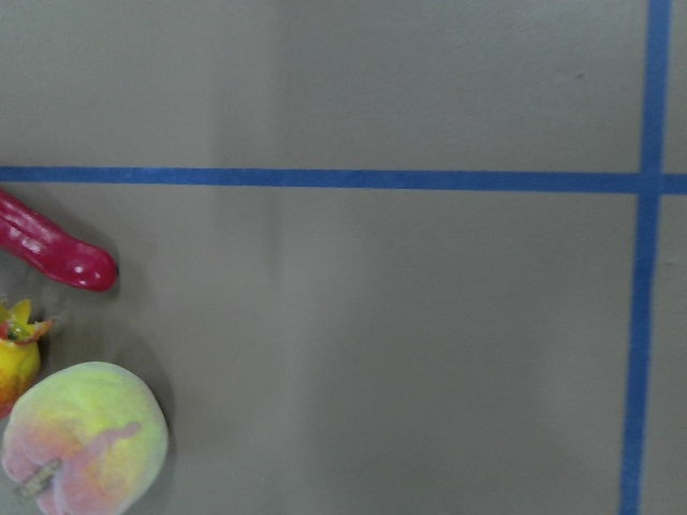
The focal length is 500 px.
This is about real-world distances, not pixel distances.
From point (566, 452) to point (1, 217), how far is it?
13.41 inches

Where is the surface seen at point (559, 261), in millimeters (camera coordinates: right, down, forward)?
(110, 3, 252)

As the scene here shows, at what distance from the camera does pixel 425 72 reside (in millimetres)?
261

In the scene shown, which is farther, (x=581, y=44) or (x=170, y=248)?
(x=170, y=248)

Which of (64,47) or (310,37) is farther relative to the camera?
(64,47)

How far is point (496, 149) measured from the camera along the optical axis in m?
0.26

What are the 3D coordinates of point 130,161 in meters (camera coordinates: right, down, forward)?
(-0.131, -0.058, 0.304)

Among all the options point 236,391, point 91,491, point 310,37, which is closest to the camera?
point 91,491

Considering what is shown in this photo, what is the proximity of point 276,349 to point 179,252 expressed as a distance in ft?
0.27

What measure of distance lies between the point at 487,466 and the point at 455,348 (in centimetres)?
6.6

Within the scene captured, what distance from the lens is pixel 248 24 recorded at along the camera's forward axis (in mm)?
282

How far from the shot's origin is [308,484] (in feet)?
0.95

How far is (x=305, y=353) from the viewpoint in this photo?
11.24 inches

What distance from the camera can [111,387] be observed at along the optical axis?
0.27m

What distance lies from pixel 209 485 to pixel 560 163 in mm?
274

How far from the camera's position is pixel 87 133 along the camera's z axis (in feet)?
1.02

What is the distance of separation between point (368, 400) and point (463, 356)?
0.06m

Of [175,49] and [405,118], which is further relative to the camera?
[175,49]

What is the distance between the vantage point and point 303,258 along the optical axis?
282mm

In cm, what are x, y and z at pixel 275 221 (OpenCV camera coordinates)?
(-3.9, -2.0, 28.5)

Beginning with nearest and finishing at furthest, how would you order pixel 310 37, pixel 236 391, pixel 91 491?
pixel 91 491 < pixel 310 37 < pixel 236 391

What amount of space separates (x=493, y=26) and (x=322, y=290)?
165 millimetres

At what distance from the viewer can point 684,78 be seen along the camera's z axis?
0.770ft
